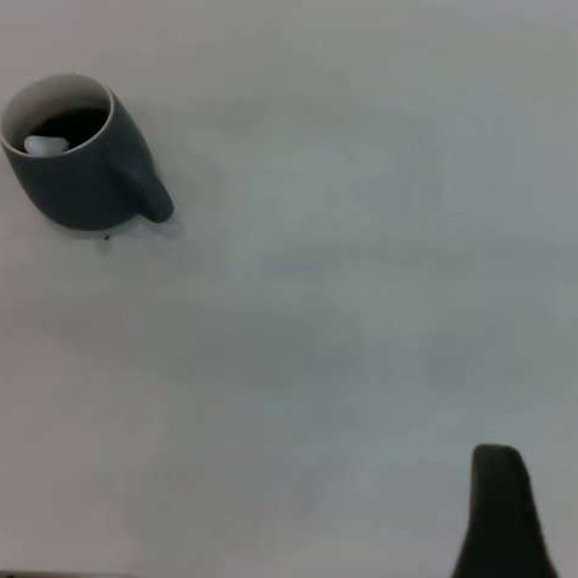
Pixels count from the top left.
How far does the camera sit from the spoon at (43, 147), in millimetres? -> 512 millimetres
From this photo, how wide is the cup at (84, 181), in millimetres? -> 91 millimetres
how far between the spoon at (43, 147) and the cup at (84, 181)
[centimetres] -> 3.7 centimetres
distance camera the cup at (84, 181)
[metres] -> 0.511 metres
